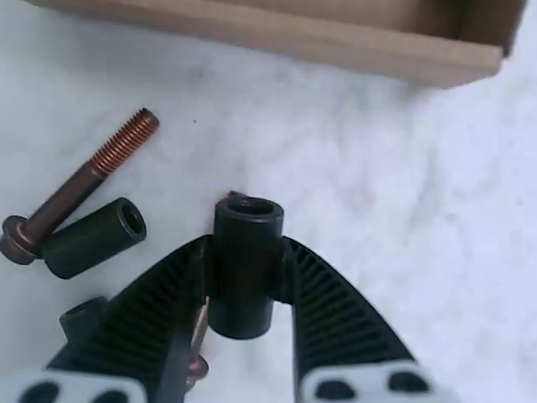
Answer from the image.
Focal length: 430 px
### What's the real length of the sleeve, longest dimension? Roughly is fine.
Roughly 4 cm

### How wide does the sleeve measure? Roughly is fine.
Roughly 2 cm

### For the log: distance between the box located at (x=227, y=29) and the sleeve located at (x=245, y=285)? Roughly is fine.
Roughly 7 cm

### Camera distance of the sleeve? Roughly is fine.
Roughly 12 cm

